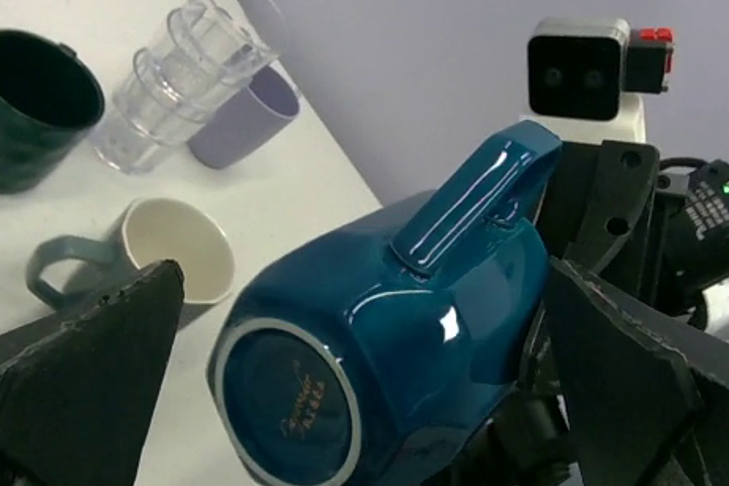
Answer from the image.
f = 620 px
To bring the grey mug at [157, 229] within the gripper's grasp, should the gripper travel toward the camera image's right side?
No.
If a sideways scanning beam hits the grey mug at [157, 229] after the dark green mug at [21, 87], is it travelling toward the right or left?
Right.
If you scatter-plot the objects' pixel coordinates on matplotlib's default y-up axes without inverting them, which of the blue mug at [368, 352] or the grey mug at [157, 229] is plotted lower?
The grey mug.
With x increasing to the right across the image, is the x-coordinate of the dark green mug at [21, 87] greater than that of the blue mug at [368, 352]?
No.
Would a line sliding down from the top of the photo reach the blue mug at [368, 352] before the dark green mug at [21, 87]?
No.
